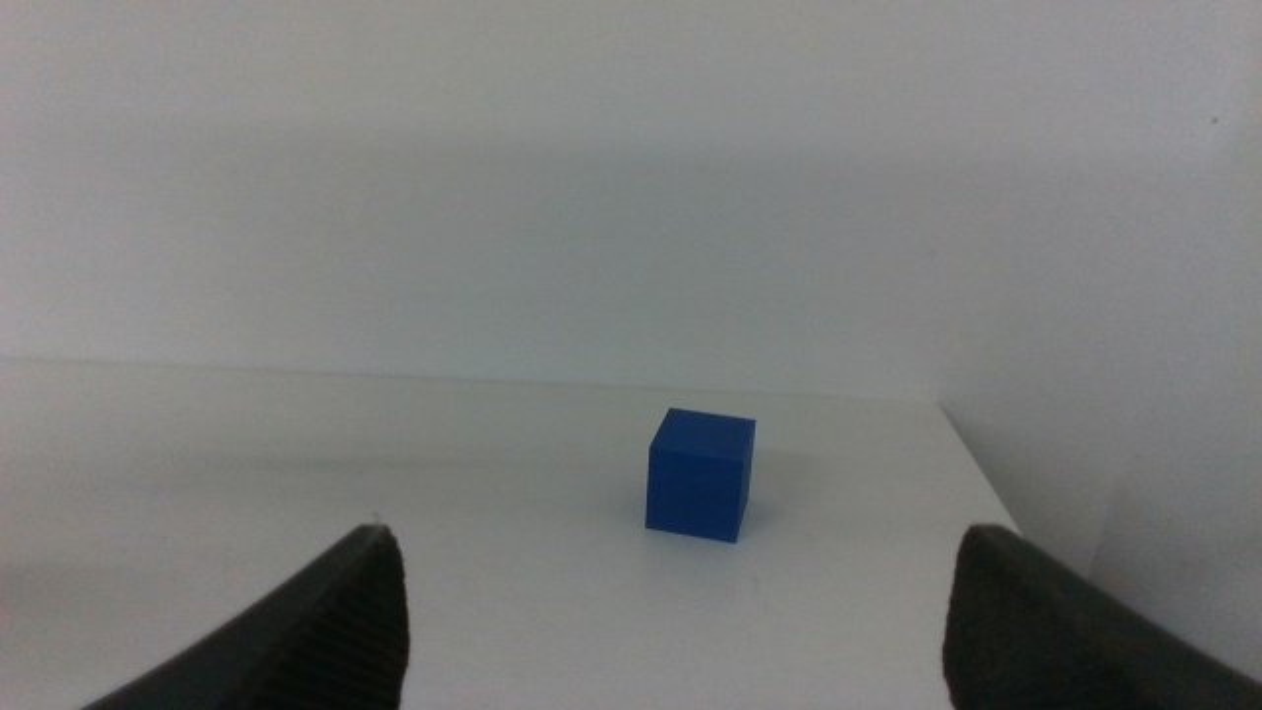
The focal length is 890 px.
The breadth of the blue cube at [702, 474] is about 5.4cm.
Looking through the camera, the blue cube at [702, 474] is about 46.1cm away.
